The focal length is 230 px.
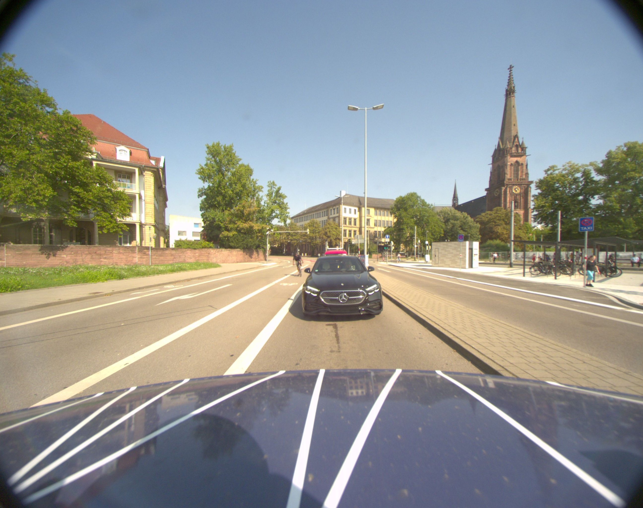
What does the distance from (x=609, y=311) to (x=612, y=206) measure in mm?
50824

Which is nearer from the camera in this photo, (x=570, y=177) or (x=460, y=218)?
(x=570, y=177)

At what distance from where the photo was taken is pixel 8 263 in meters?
20.8

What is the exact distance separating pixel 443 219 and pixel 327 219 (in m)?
36.5

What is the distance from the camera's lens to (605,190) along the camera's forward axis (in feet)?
128

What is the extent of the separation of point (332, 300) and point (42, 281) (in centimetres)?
1555

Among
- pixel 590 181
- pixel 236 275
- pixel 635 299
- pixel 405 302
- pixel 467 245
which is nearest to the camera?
pixel 405 302

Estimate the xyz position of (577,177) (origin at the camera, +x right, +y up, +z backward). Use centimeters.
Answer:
(5258, 1623, -4668)

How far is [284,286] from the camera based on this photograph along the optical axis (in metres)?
11.6

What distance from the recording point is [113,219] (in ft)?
84.3

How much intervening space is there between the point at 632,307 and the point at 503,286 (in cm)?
472

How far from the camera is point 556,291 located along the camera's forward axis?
9.90m

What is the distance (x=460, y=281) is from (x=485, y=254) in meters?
53.9

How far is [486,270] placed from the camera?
21999 mm

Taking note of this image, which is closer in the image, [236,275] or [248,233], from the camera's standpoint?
[236,275]

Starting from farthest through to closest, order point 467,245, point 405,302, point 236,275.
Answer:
point 467,245 → point 236,275 → point 405,302

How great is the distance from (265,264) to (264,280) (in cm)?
2090

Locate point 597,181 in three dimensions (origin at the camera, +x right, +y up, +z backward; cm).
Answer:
(5333, 1446, -4388)

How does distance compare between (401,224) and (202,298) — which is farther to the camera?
(401,224)

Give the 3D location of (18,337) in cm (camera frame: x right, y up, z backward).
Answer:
(-660, -176, -490)

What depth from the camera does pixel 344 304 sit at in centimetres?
483

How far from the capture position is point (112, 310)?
729 centimetres

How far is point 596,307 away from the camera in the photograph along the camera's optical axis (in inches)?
276
